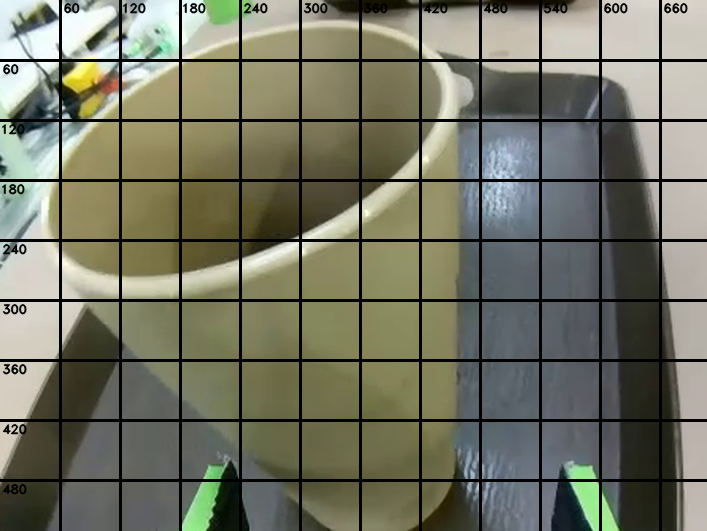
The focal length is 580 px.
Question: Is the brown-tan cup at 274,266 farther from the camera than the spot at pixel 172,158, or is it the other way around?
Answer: the spot at pixel 172,158

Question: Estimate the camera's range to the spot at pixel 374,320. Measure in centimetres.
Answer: approximately 10.0 centimeters

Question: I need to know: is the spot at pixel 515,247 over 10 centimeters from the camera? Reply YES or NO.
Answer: YES

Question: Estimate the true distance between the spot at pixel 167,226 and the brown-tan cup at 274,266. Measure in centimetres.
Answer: approximately 7.8 centimeters

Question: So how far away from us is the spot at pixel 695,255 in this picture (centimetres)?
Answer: approximately 26.0 centimeters

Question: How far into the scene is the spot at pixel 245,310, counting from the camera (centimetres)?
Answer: approximately 8.5 centimeters

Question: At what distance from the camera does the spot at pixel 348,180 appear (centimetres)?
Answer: approximately 16.2 centimeters

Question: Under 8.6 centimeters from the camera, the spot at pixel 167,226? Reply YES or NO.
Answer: NO

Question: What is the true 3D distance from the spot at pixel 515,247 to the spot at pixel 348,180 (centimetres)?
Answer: approximately 15.1 centimeters

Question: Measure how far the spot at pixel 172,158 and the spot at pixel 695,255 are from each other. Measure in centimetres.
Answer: approximately 25.1 centimeters

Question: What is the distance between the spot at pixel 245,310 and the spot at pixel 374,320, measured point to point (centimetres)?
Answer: approximately 2.5 centimeters

